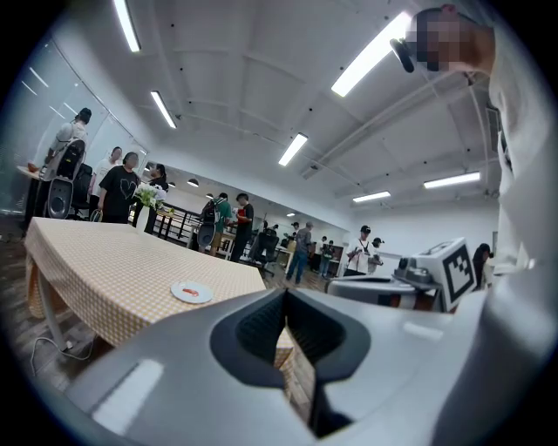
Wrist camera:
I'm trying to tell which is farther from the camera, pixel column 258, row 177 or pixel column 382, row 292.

pixel column 258, row 177

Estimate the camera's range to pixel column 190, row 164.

3.41 m

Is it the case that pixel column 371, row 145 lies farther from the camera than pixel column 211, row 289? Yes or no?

yes

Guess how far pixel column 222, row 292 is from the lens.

0.48 m

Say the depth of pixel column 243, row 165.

3.90 m

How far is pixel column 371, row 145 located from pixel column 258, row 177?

3.22 m

